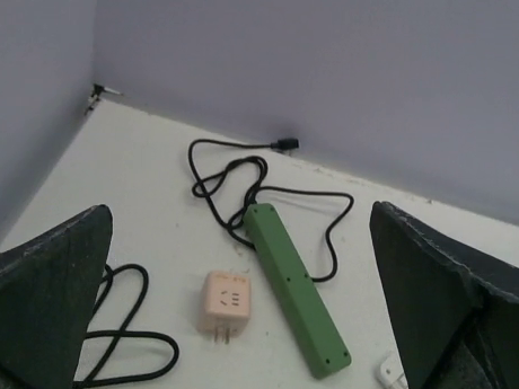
I'm trying to figure out the layout here. Is the plug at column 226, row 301 on the left or the right of the green power strip in the photo?
left
Is the plug under 0.04 meters wide?
no
At a 0.09 meters opening, is the green power strip narrow enough for the gripper fingers?
yes
